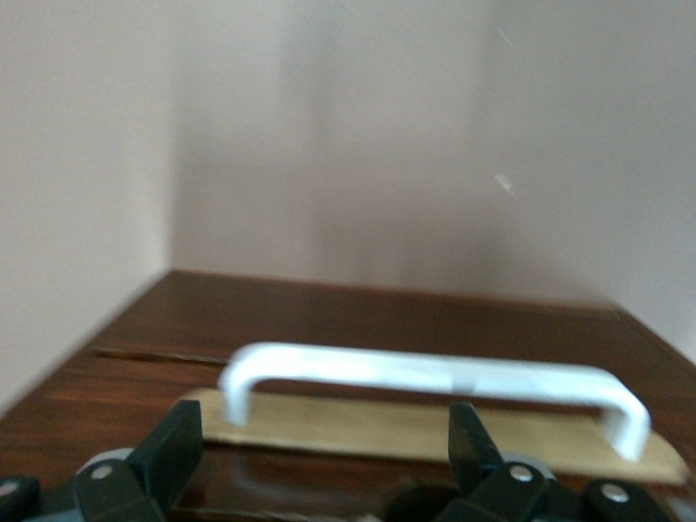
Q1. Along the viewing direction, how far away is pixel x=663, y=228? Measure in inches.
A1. Roughly 11.8 inches from the viewpoint.

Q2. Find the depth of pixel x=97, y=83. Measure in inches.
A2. It's about 10.6 inches away.

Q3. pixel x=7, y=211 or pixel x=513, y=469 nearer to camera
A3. Pretty sure it's pixel x=513, y=469.

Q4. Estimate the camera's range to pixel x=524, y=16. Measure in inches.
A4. About 9.9 inches from the camera.

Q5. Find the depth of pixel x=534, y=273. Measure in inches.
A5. Looks like 12.4 inches.

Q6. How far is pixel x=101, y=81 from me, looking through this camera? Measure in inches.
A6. It's roughly 10.6 inches from the lens.

